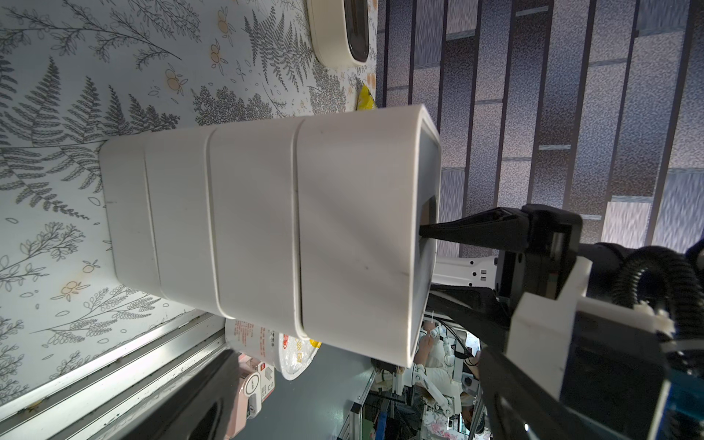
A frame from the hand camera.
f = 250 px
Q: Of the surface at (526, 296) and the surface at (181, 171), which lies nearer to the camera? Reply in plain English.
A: In the comparison between the surface at (526, 296) and the surface at (181, 171), the closer to the camera is the surface at (526, 296).
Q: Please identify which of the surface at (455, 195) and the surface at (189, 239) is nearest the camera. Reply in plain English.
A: In the comparison between the surface at (455, 195) and the surface at (189, 239), the closer to the camera is the surface at (189, 239).
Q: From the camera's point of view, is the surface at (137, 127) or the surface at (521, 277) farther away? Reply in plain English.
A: Comparing the surface at (521, 277) with the surface at (137, 127), the object at greater depth is the surface at (137, 127).
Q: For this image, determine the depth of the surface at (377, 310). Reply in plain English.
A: The surface at (377, 310) has a depth from the camera of 11.4 centimetres.
